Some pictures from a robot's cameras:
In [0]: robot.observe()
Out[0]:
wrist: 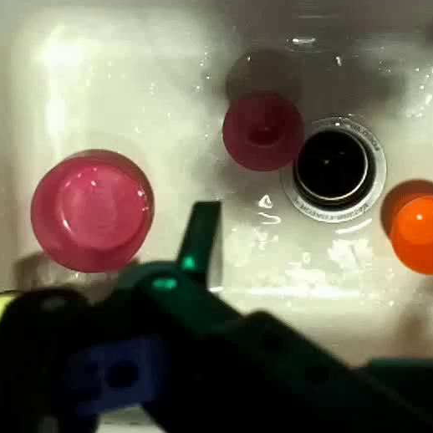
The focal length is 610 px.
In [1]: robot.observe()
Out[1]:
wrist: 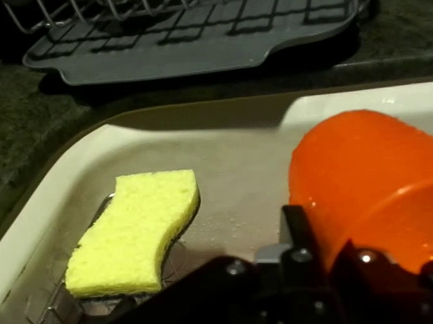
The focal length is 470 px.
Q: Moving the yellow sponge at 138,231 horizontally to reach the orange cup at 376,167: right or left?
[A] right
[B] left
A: A
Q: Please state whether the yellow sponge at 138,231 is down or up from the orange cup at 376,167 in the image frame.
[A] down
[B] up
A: A
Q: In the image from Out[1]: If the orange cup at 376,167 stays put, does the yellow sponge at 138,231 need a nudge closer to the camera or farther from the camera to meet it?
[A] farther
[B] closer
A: B
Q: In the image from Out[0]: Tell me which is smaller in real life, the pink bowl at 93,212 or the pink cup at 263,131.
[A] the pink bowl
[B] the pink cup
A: B
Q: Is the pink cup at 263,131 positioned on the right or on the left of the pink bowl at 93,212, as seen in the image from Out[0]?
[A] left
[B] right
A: B
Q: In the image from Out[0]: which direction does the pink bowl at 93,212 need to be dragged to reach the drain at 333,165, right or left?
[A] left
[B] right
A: B
